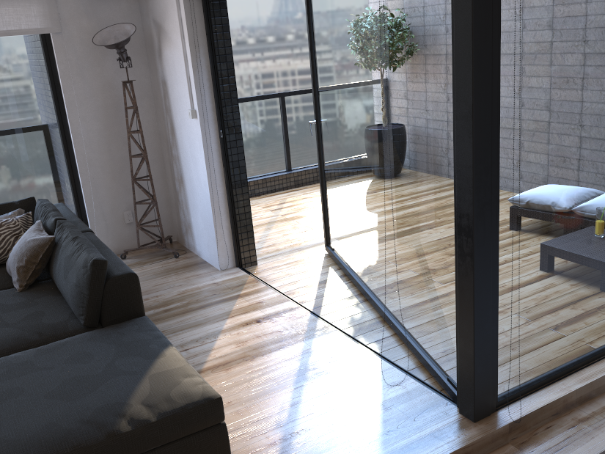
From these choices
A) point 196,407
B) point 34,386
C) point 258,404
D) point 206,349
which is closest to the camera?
point 196,407

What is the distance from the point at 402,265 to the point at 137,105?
114 inches

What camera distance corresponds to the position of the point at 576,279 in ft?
9.84

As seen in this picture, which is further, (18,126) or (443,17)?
(18,126)

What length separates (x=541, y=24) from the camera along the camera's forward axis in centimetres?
253

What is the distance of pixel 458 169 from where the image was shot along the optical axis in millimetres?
2534

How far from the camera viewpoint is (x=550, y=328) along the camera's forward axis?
298cm

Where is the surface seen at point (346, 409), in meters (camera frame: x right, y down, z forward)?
(0.20, 0.85, 2.98)

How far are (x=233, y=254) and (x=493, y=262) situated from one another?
266cm

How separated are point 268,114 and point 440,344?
15.0ft

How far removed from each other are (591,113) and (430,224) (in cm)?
84

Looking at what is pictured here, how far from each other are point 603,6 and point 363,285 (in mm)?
2249

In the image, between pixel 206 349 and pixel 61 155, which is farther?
pixel 61 155

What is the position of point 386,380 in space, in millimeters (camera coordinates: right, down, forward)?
(415, 761, 3199)

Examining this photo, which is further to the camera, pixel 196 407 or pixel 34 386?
pixel 34 386

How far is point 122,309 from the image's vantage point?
334 cm

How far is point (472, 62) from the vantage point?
7.71 feet

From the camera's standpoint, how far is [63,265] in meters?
3.61

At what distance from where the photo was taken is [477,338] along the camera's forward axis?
2.68 metres

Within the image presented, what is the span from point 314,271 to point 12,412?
2.63 meters

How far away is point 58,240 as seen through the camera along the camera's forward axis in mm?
3857

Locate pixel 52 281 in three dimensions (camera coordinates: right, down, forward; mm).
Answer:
(-1509, 329, 3977)

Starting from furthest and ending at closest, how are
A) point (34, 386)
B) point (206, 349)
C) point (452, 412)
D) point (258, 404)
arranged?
point (206, 349), point (258, 404), point (452, 412), point (34, 386)
